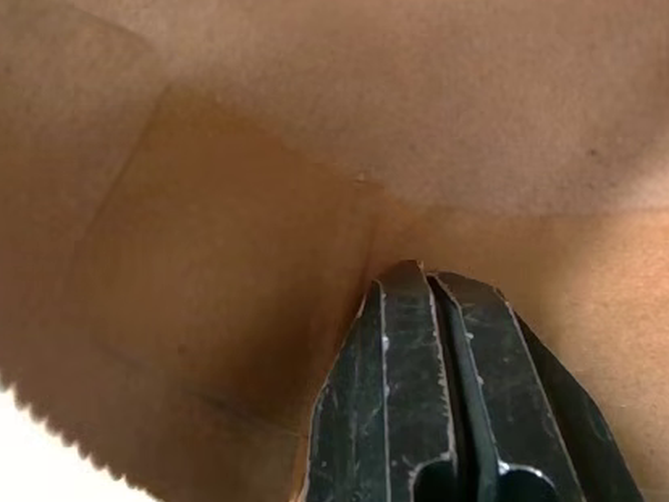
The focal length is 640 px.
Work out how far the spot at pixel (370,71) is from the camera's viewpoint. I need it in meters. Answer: Approx. 0.096 meters
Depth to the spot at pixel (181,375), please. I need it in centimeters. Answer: Approx. 9.0 centimeters
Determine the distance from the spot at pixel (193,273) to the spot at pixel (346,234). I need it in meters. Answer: Approx. 0.024 meters
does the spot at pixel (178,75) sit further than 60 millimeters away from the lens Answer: Yes
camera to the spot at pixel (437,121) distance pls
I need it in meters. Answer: Approx. 0.098 meters
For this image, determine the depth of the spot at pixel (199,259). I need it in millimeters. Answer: Approx. 91 millimeters
